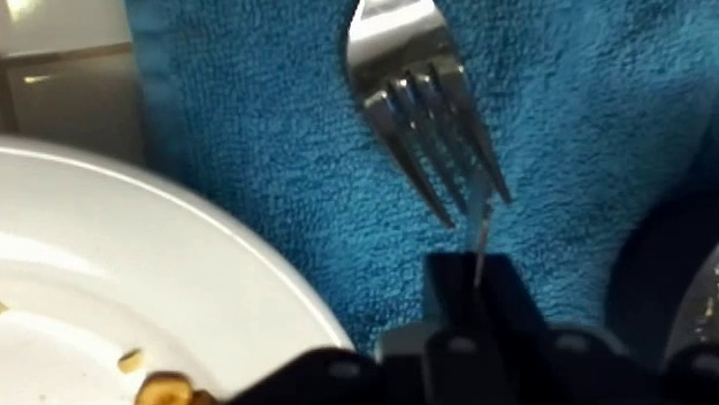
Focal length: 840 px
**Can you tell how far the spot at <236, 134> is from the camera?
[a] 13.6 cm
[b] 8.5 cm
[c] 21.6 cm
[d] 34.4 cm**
[c] 21.6 cm

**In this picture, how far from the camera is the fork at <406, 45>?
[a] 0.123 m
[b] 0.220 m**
[b] 0.220 m

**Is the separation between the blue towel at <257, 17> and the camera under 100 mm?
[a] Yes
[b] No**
[b] No

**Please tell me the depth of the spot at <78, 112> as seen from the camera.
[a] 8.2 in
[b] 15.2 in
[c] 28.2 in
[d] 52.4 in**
[a] 8.2 in

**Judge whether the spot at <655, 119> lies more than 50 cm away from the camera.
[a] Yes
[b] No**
[b] No

